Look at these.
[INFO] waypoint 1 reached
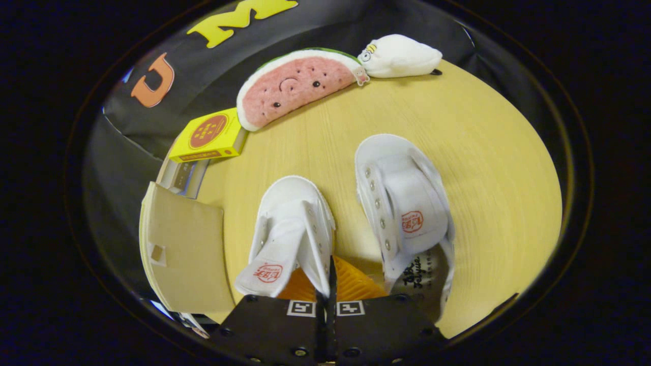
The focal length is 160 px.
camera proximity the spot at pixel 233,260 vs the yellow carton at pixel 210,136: the spot at pixel 233,260
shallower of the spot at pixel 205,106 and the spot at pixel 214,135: the spot at pixel 214,135
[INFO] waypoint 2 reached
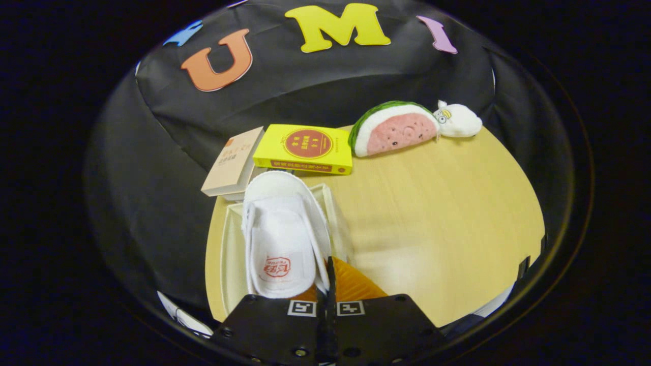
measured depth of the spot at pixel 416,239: 23.8 centimeters
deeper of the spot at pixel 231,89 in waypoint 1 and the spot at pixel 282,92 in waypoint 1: the spot at pixel 231,89 in waypoint 1
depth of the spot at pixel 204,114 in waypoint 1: 50.6 centimeters
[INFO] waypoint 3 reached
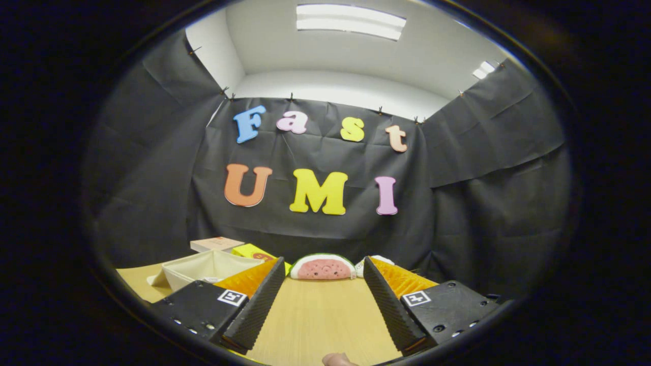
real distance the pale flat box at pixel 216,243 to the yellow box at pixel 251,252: 18.6 centimeters
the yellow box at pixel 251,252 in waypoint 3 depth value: 65.0 centimeters
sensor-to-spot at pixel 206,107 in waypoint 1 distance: 47.9 centimeters
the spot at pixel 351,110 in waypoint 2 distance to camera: 62.7 centimeters
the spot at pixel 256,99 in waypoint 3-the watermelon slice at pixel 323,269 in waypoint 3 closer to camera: the watermelon slice at pixel 323,269 in waypoint 3
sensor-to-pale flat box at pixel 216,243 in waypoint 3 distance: 58.8 centimeters
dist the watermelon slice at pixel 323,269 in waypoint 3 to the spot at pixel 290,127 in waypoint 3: 112.0 centimeters
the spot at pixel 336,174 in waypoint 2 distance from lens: 36.0 centimeters
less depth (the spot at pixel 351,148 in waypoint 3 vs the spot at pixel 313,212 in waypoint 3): the spot at pixel 313,212 in waypoint 3
